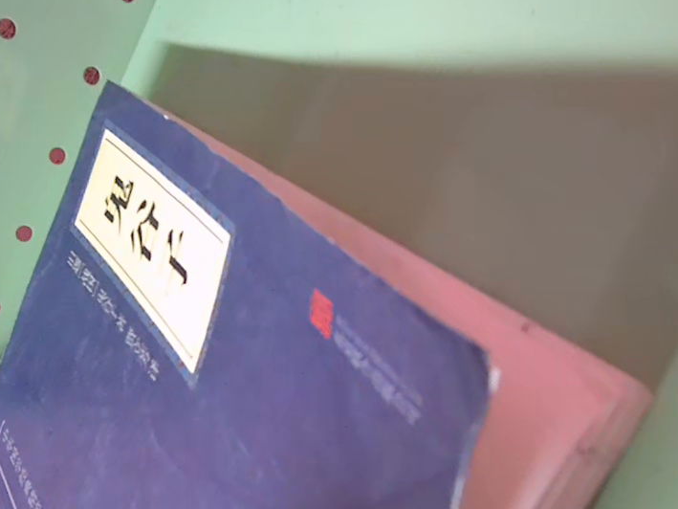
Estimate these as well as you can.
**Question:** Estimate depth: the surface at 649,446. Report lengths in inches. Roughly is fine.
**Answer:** 4 in.

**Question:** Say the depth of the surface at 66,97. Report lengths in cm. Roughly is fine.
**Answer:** 24 cm.

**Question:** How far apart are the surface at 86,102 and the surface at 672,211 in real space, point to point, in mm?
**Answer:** 207 mm.

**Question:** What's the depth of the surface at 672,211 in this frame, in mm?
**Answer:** 101 mm.

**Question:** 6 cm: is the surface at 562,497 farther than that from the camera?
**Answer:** Yes.

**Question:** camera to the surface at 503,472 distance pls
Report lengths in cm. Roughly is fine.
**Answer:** 9 cm.

